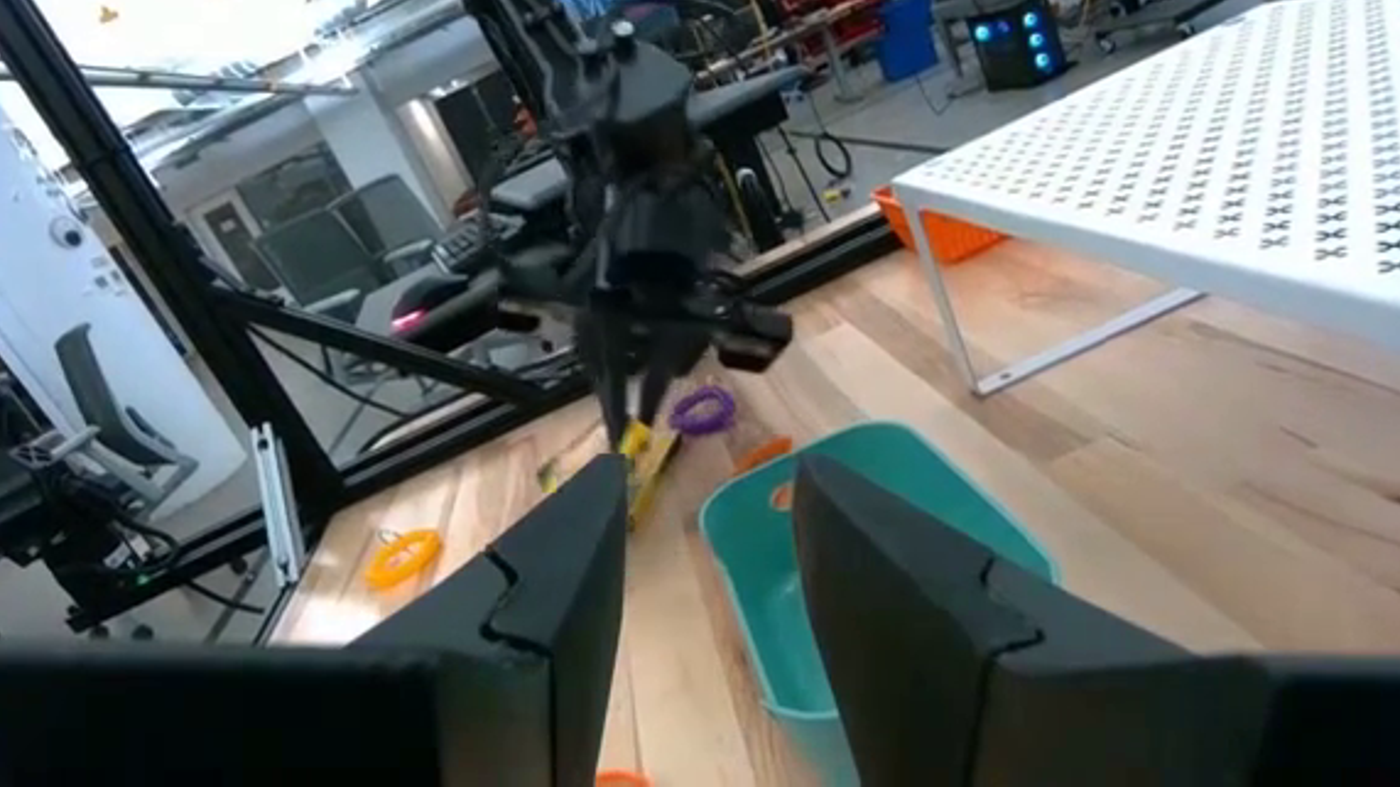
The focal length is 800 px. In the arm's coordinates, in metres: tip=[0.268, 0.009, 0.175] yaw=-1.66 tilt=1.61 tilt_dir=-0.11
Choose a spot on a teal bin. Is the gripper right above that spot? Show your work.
Teal bin: pixel (876, 447)
Going straight down, the gripper lands: below the image
Offset right in the image ≈ 0.046 m
Offset up in the image ≈ 0.231 m
Image right, in the arm's axes = (cos(yaw), sin(yaw)) = (cos(-1.66), sin(-1.66)) = (-0.089, -0.996)
Image up, in the arm's axes = (-sin(yaw), cos(yaw)) = (0.996, -0.089)
Move = offset right × image right + offset up × image up = 0.046 × (-0.089, -0.996) + 0.231 × (0.996, -0.089) = (0.226, -0.066) m
Goal = tip + move = (0.268, 0.009) + (0.226, -0.066) = (0.494, -0.057) m
Distance to move = √(0.226² + (-0.066)²) = 0.235 m
Lined up (within 0.02 m)? 0.235 ≥ 0.02, so no
